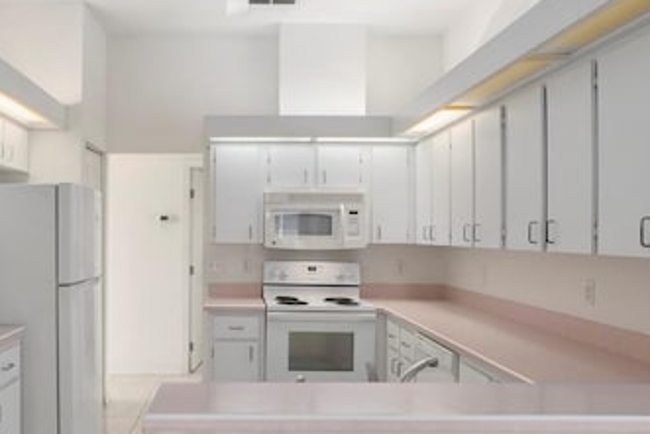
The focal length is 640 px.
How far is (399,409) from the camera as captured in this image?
1471mm

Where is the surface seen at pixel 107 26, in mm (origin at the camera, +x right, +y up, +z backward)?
(-1678, 1462, -4798)

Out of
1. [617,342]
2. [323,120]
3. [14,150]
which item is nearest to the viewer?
[617,342]

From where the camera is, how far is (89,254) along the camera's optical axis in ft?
12.6

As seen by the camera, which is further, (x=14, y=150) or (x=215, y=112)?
(x=215, y=112)

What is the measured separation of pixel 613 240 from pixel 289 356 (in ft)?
8.72

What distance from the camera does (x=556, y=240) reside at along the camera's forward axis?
2850mm

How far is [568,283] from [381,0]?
223 cm

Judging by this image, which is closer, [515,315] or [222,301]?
[515,315]

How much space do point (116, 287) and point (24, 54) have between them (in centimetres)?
263

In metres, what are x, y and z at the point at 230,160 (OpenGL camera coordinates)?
(-0.73, 0.43, -4.84)

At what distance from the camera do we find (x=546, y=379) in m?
2.45

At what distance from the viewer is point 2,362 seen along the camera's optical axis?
120 inches

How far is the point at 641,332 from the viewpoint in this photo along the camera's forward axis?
288cm

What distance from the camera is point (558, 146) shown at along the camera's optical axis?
9.35ft

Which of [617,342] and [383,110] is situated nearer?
[617,342]

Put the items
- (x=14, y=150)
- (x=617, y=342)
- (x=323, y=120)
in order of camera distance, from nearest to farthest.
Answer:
(x=617, y=342) → (x=14, y=150) → (x=323, y=120)

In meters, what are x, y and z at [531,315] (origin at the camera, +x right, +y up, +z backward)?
(1.15, -0.56, -3.85)

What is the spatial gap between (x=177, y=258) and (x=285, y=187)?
188 cm

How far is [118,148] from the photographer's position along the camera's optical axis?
5.04 metres

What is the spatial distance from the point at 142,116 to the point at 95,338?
196cm

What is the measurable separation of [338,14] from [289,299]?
2.12 meters

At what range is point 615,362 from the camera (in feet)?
9.27
